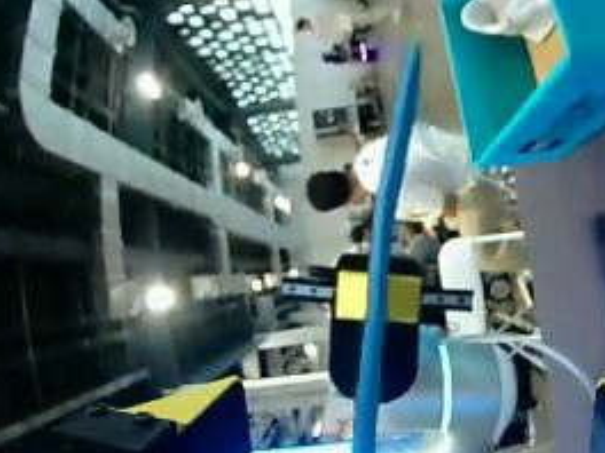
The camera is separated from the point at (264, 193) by 815.2 centimetres.
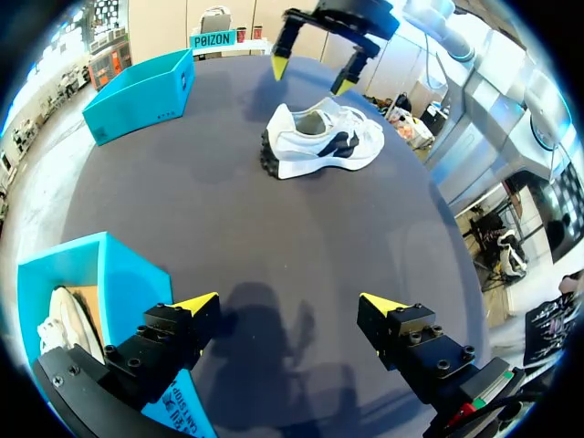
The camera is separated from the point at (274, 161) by 33.2 centimetres.
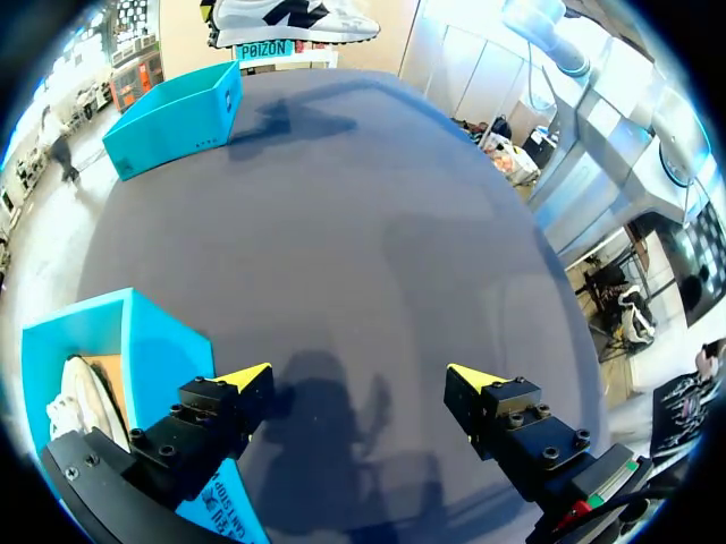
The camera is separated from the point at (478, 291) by 31.7 centimetres.
